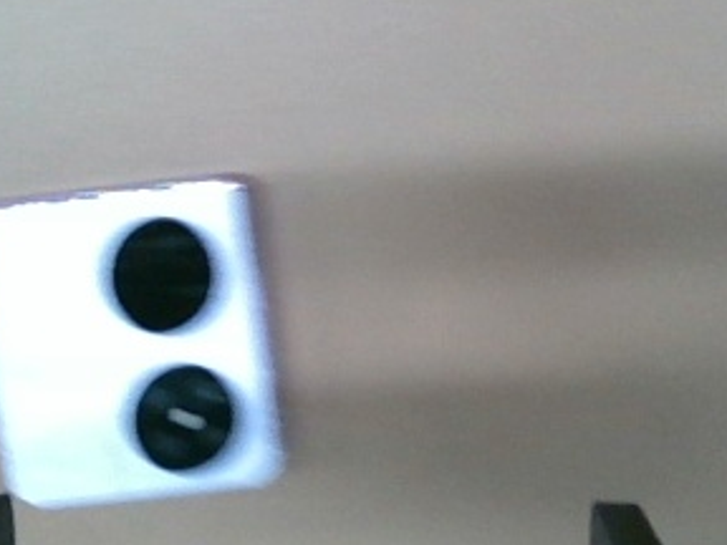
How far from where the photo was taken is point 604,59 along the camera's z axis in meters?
0.259

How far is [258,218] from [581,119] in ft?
0.304

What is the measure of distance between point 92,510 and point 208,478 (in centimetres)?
3.9

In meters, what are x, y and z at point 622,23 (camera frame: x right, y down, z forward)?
(0.070, -0.067, 0.257)

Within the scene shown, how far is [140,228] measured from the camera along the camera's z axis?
10.41 inches

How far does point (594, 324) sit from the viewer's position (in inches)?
10.93

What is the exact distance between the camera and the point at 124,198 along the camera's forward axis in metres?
0.266

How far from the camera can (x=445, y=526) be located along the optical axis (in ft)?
0.962

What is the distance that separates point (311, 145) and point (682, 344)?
0.390 feet

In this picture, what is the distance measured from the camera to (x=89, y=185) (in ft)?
0.887

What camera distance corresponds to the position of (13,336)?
10.74 inches

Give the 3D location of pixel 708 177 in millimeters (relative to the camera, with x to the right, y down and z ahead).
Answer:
(95, -26, 267)

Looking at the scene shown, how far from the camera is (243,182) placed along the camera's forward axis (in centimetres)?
26.9

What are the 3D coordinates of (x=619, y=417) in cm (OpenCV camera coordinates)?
(7.3, 4.1, 28.4)

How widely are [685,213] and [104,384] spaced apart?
0.168m

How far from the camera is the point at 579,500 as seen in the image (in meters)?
0.291

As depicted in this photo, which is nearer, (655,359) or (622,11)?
(622,11)

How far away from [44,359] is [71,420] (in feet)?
0.062

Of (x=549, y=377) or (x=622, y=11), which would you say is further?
(x=549, y=377)

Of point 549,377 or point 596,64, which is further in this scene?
point 549,377
